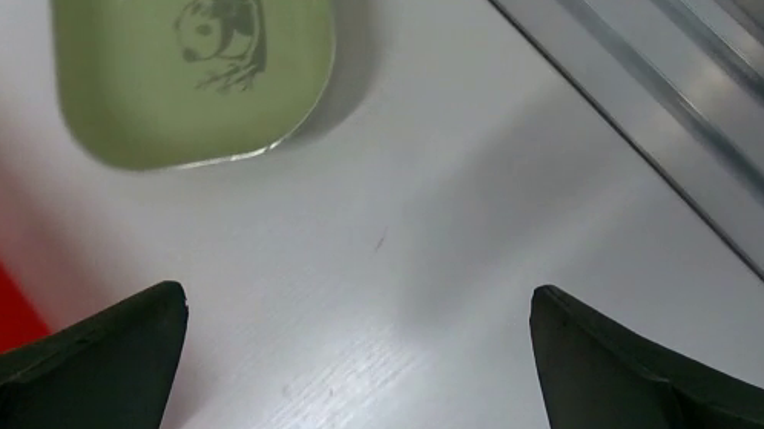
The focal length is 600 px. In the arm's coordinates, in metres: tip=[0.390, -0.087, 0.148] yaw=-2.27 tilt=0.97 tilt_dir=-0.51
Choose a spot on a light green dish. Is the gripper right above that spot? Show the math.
Light green dish: pixel (192, 3)
Going straight down, the gripper lands at: (444, 283)
Error right in the picture ≈ -0.126 m
Error up in the picture ≈ 0.142 m
Picture right, in the arm's axes = (cos(yaw), sin(yaw)) = (cos(-2.27), sin(-2.27)) = (-0.644, -0.765)
Picture up, in the arm's axes = (-sin(yaw), cos(yaw)) = (0.765, -0.644)
Move = error right · picture right + error up · picture up = -0.126 · (-0.644, -0.765) + 0.142 · (0.765, -0.644) = (0.190, 0.005) m
Goal = tip + move = (0.390, -0.087) + (0.190, 0.005) = (0.580, -0.082) m
Length of the move = √(0.190² + 0.005²) = 0.190 m
Lined up (within 0.02 m)? 0.190 ≥ 0.02, so no
